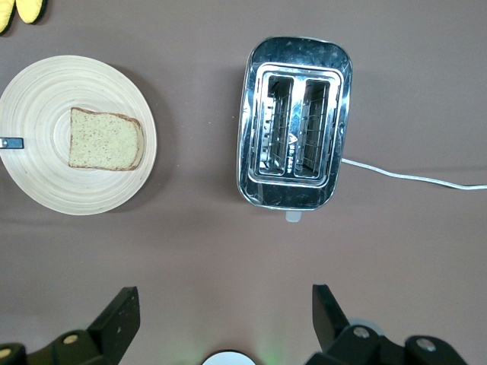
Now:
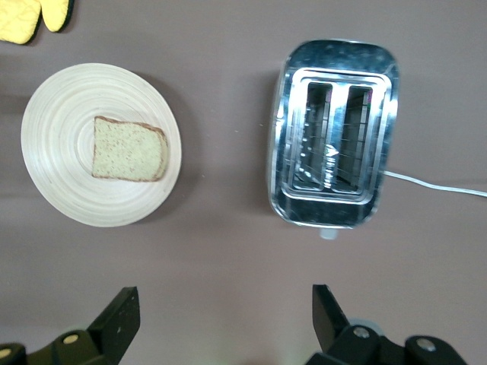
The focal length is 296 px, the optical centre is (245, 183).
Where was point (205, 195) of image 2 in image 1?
[180, 184]
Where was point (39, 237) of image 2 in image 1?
[16, 227]
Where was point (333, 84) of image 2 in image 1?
[294, 78]
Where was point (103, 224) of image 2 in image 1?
[80, 212]
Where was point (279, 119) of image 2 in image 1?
[245, 109]
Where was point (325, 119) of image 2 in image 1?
[288, 110]
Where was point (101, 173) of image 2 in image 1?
[78, 163]
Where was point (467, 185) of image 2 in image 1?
[422, 173]
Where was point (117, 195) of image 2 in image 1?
[94, 184]
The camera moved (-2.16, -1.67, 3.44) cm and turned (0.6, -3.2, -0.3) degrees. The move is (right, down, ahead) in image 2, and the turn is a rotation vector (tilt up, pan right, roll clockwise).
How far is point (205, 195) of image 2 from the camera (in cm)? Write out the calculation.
Same point in image 1: (180, 184)
Lens distortion: small
Without the rotation = (180, 184) rotated by (-0.6, 3.2, 0.3) degrees = (197, 187)
Disparity in x = 197 - 205 = -8 px, too small to triangulate
Estimated depth ≈ 59.1 cm
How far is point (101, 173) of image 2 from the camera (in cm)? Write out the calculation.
Same point in image 1: (78, 163)
Lens distortion: small
Without the rotation = (78, 163) rotated by (-0.6, 3.2, 0.3) degrees = (99, 166)
Disparity in y = 166 - 173 = -7 px, too small to triangulate
Estimated depth ≈ 56.5 cm
